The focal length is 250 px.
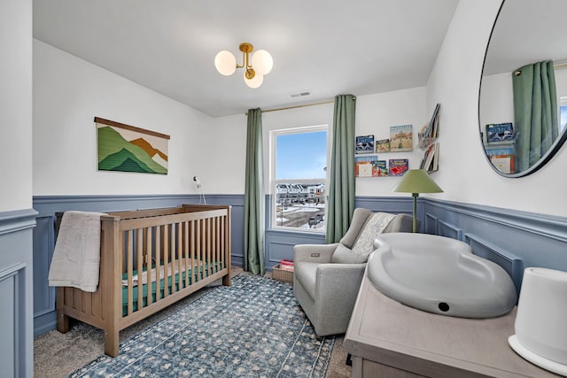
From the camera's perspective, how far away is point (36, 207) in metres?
1.95

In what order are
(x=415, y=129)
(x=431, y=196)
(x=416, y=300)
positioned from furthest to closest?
(x=415, y=129)
(x=431, y=196)
(x=416, y=300)

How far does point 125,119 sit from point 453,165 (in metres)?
2.98

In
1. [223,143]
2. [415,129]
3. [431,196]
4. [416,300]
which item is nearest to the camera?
[416,300]

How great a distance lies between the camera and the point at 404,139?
9.16 feet

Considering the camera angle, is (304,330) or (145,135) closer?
(304,330)

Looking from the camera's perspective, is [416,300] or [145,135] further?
[145,135]

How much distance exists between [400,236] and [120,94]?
2.85 m

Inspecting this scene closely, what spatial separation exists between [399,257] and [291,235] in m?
2.28

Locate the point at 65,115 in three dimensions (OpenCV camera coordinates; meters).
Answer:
(-1.86, -0.62, 2.12)

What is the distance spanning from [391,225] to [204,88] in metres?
2.41

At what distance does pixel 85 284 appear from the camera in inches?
67.7

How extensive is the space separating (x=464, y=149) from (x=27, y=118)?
7.09 feet

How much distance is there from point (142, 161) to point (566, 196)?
10.4 feet

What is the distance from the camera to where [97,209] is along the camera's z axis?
2.37 meters

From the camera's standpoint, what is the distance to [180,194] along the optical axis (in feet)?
10.9

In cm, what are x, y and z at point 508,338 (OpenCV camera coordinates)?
(52, 35, 58)

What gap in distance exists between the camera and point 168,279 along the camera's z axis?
228cm

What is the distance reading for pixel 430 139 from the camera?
7.36 ft

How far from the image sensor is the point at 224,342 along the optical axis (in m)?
1.79

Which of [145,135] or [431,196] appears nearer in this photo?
[431,196]

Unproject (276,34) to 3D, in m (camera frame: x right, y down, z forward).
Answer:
(-0.05, -1.14, 1.84)

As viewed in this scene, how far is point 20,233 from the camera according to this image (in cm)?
104
